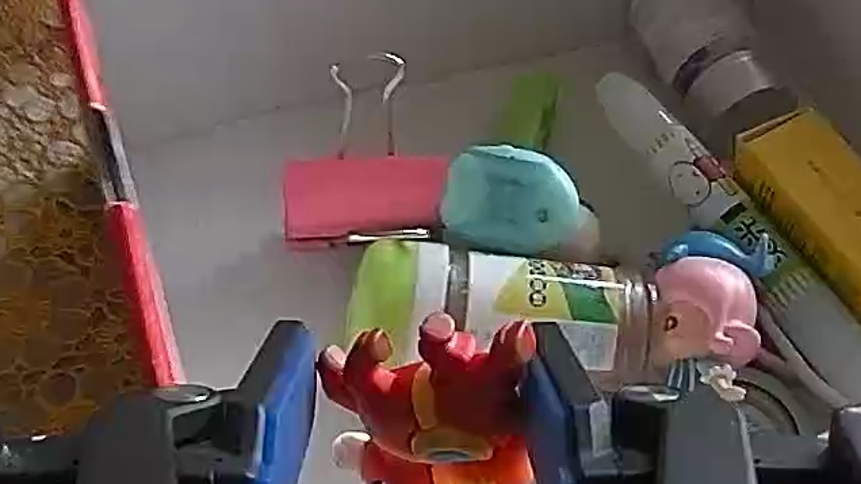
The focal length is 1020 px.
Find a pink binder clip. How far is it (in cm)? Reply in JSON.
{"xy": [362, 198], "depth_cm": 29.6}
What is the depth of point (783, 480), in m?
0.091
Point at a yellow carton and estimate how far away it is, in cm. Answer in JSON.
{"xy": [835, 238], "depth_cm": 27.1}
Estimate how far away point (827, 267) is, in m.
0.273
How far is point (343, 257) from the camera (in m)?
0.317
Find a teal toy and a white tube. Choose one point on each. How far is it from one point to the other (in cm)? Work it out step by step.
Teal toy: at (517, 198), depth ≈ 27.9 cm
White tube: at (666, 157), depth ≈ 31.1 cm
Gap in the image plane ≈ 5.1 cm
Depth gap = 31.1 - 27.9 = 3.2 cm
Distance = √(gap in the image plane² + depth gap²) = √(5.1² + 3.2²) = 6.0 cm
